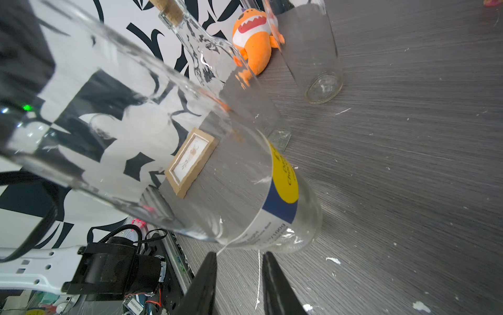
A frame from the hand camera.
Report the horizontal and vertical correction that brings the gripper in line with the bottle at 222,71. Answer in mm. 26 to the left; 80 up
Robot, how far are your fingertips from the white scrap at 418,305 in mm? Number only. 187
Tell me how much farther the gripper must advance to line up with the bottle at 222,71. Answer in mm. Number only. 179
